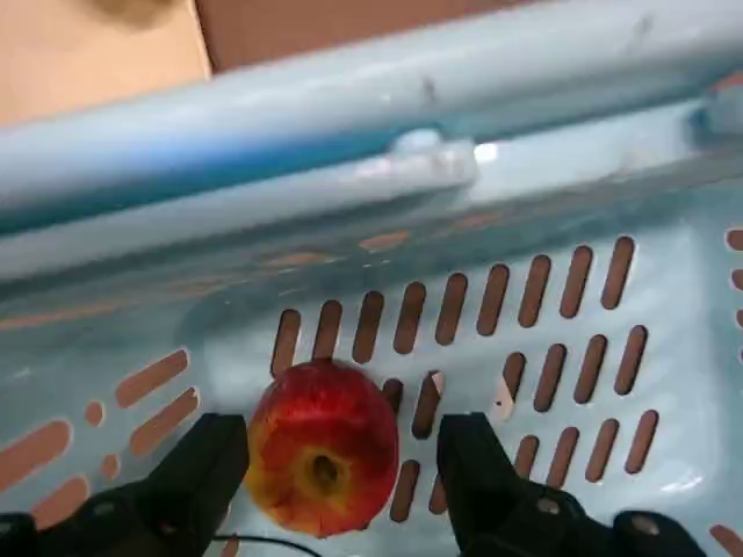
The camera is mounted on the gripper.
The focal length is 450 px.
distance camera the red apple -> 6.9 inches.
